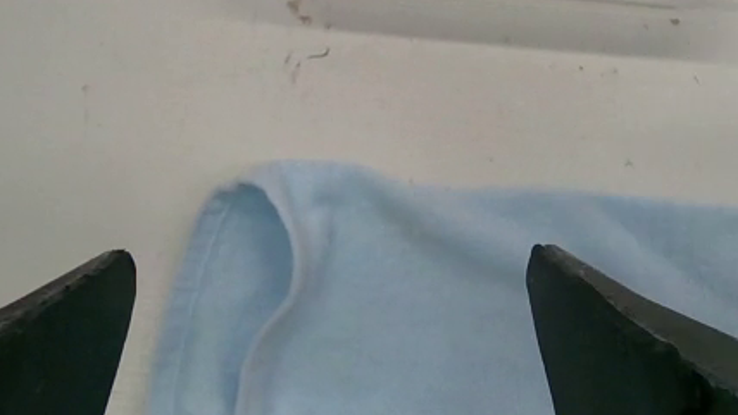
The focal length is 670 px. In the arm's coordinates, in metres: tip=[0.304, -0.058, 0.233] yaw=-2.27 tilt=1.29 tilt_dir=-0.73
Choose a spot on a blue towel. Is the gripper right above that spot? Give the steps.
Blue towel: pixel (349, 365)
Spot straight below the gripper: (305, 377)
Gap right in the picture ~ 0.022 m
Gap up in the picture ~ 0.007 m
Picture right, in the arm's axes = (cos(yaw), sin(yaw)) = (cos(-2.27), sin(-2.27)) = (-0.644, -0.765)
Picture up, in the arm's axes = (-sin(yaw), cos(yaw)) = (0.765, -0.644)
Move = gap right * picture right + gap up * picture up = 0.022 * (-0.644, -0.765) + 0.007 * (0.765, -0.644) = (-0.009, -0.021) m
Goal = tip + move = (0.304, -0.058) + (-0.009, -0.021) = (0.295, -0.079) m
Length of the move = sqrt((-0.009)**2 + (-0.021)**2) = 0.023 m
Lined up (within 0.02 m)? 0.023 >= 0.02, so no
